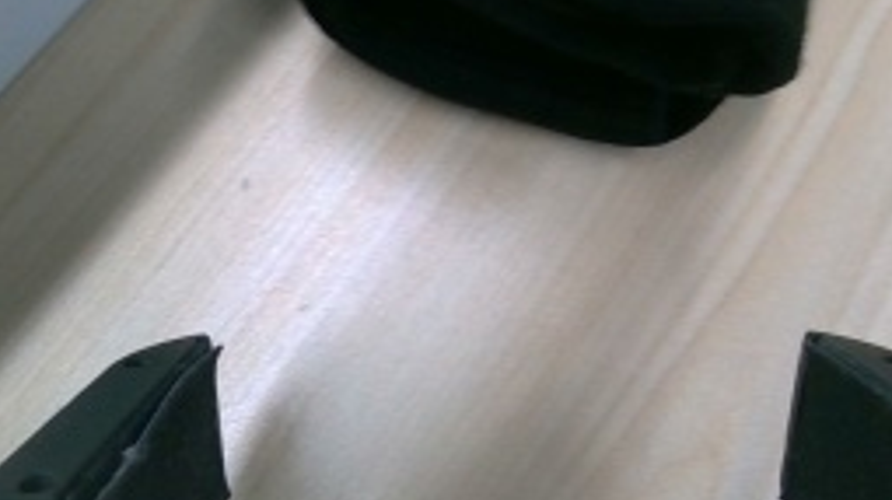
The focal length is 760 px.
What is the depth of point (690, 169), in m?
0.14
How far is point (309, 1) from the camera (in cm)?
12.0
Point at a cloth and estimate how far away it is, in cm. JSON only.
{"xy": [564, 15], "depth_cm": 10.3}
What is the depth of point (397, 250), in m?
0.13
